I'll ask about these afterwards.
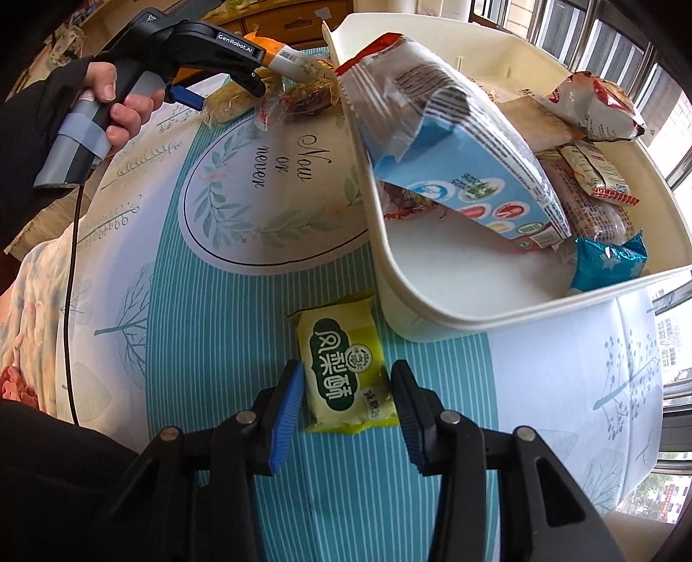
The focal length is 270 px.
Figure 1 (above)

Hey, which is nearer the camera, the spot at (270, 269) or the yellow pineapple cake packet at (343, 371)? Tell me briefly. The yellow pineapple cake packet at (343, 371) is closest.
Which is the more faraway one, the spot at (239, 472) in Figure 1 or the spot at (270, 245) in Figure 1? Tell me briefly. It would be the spot at (270, 245) in Figure 1.
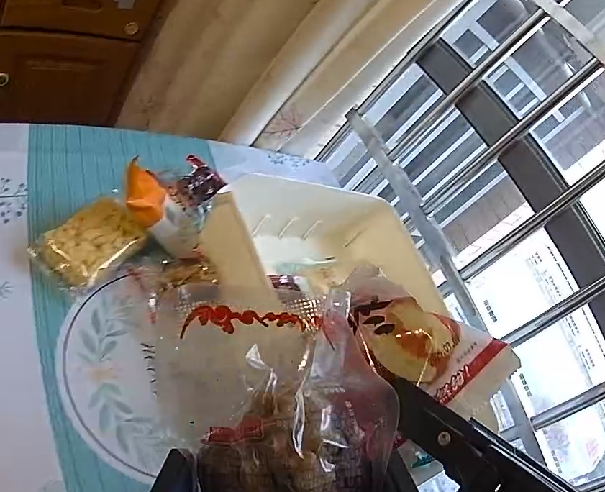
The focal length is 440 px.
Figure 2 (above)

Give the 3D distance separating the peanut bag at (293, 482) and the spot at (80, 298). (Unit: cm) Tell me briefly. Roughly 31.3 cm.
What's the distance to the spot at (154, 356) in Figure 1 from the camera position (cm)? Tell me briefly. Maybe 15.1 cm.
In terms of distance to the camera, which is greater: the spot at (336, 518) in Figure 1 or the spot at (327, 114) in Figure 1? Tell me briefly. The spot at (327, 114) in Figure 1 is the farther one.
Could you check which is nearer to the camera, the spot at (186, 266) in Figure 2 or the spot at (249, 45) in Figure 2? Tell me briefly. Going with the spot at (186, 266) in Figure 2.
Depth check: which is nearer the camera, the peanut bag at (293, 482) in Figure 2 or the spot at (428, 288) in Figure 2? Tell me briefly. Should be the peanut bag at (293, 482) in Figure 2.
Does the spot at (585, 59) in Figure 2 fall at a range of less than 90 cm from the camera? Yes.
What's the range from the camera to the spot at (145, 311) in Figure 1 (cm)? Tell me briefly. The spot at (145, 311) in Figure 1 sits about 16.2 cm away.
